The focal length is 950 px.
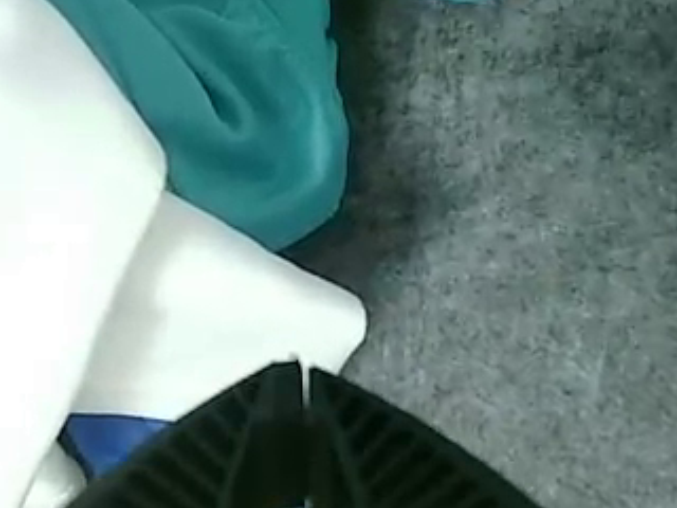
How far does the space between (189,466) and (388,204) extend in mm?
139

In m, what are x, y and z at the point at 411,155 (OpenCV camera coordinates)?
(0.018, -0.024, 0.235)

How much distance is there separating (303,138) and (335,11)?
4.8 cm

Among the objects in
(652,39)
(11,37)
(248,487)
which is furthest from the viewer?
(652,39)

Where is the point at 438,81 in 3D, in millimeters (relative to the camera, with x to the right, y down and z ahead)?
(25, -42, 232)

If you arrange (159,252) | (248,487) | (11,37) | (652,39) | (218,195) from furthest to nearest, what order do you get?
(652,39), (218,195), (159,252), (11,37), (248,487)

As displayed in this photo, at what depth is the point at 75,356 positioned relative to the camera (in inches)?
6.31

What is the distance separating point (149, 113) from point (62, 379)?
54 mm

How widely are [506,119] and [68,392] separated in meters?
0.12

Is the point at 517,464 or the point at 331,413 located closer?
the point at 331,413

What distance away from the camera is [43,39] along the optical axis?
0.14 meters

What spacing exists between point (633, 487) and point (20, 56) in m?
0.17

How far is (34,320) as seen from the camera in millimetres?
157

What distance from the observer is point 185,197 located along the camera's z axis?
0.627 ft

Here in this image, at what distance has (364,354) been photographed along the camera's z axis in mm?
242

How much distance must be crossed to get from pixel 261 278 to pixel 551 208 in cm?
8.4

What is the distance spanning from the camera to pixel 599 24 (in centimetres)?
22.4

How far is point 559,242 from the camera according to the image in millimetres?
230

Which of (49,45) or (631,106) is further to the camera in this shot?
(631,106)

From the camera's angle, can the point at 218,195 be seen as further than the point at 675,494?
No

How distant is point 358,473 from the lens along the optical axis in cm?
10.7

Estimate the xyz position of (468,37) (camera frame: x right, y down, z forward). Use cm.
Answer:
(3.2, -5.3, 23.0)

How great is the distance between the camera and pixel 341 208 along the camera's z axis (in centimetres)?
24.0
